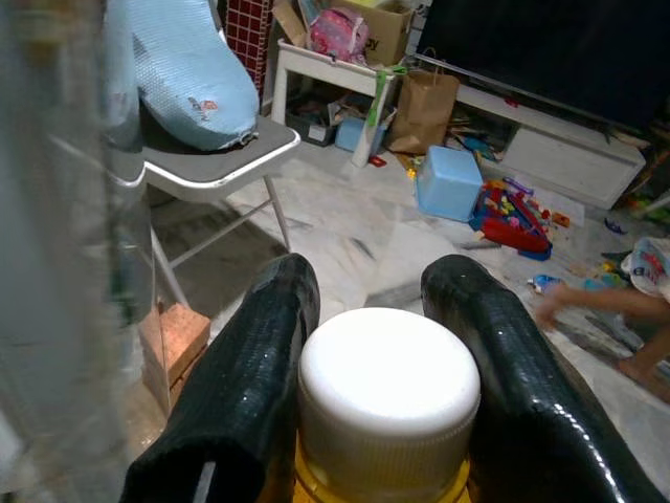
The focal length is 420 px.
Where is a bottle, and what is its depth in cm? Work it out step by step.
Pixel: (387, 402)
Endpoints: (298, 403), (477, 410)
Size in pixels = √((477 - 298)² + (410 - 403)²) = 179 px
True size ≈ 2.6 cm
Depth = focal length × true size / size in pixels = 420 × 2.6 / 179 = 6.1 cm
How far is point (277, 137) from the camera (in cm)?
104.1
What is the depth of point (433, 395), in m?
0.061
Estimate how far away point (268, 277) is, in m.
0.081
